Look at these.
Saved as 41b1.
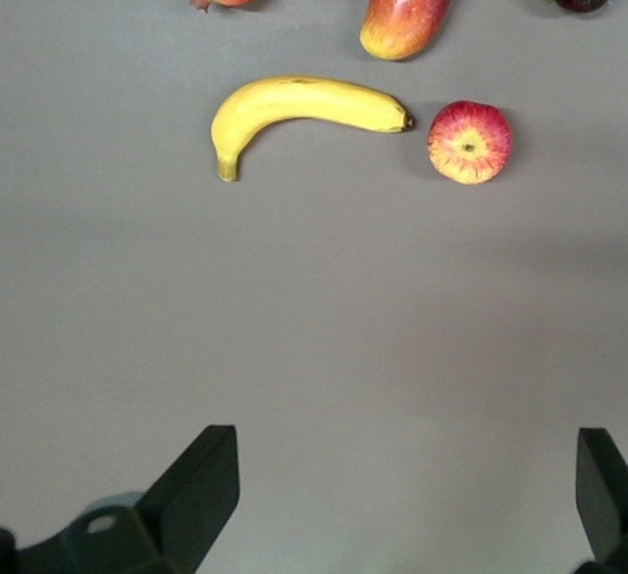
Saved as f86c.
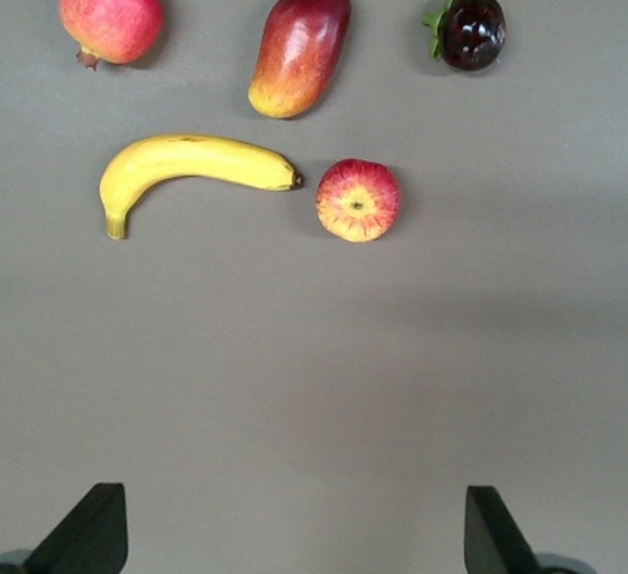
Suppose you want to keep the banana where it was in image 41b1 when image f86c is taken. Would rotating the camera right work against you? yes
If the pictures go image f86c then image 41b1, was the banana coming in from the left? yes
